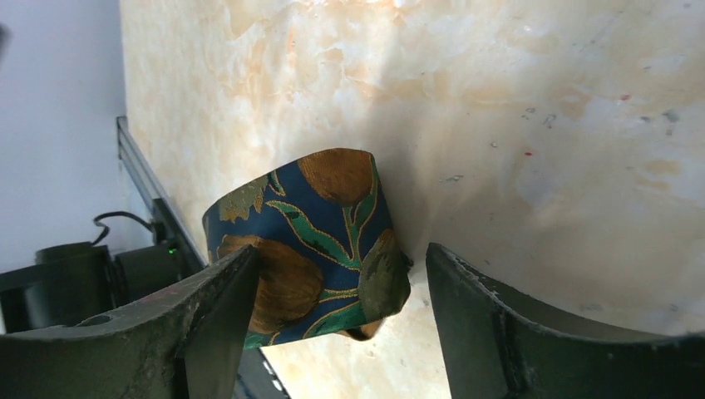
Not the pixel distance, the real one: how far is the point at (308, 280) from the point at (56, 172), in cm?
61.8
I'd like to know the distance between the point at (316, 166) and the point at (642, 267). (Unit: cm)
10.6
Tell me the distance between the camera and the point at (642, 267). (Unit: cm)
9.8
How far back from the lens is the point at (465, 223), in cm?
13.7
